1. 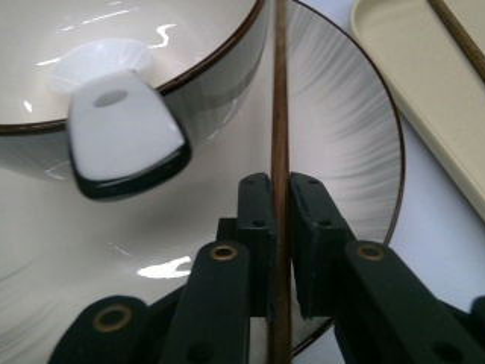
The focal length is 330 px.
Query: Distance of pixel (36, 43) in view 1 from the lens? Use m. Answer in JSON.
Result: {"answer_m": 0.128}
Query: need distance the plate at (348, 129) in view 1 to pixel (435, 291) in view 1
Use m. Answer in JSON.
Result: {"answer_m": 0.071}
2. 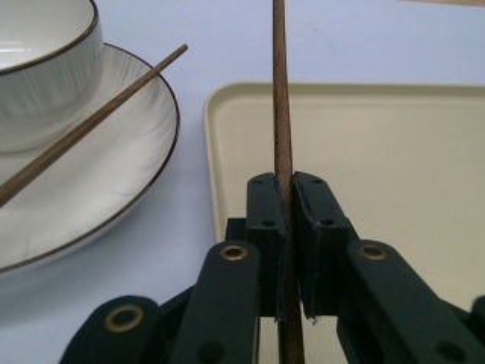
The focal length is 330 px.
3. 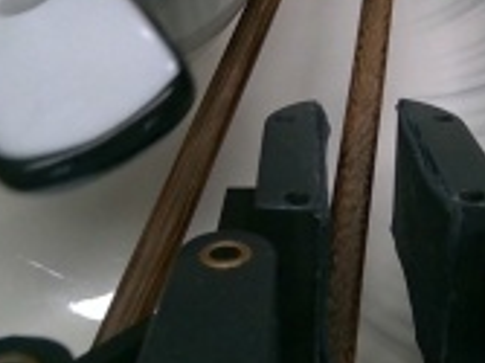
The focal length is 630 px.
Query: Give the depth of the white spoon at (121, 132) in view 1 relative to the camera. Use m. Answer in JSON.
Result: {"answer_m": 0.051}
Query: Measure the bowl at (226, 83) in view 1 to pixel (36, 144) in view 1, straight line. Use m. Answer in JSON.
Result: {"answer_m": 0.048}
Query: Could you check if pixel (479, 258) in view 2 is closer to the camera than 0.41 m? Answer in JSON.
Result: {"answer": true}
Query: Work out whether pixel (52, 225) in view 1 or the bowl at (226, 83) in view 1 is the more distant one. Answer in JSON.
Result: {"answer": "pixel (52, 225) in view 1"}
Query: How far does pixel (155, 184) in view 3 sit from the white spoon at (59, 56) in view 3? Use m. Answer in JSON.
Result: {"answer_m": 0.084}
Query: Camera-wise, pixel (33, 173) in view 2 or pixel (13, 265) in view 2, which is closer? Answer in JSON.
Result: {"answer": "pixel (13, 265) in view 2"}
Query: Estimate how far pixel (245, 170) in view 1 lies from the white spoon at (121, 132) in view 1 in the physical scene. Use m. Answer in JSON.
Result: {"answer_m": 0.091}
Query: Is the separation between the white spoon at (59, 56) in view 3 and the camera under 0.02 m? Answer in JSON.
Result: {"answer": false}
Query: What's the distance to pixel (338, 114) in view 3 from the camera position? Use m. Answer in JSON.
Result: {"answer_m": 0.138}
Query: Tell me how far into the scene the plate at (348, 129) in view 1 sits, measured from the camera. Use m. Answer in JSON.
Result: {"answer_m": 0.138}
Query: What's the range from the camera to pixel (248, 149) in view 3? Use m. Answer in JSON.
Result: {"answer_m": 0.136}
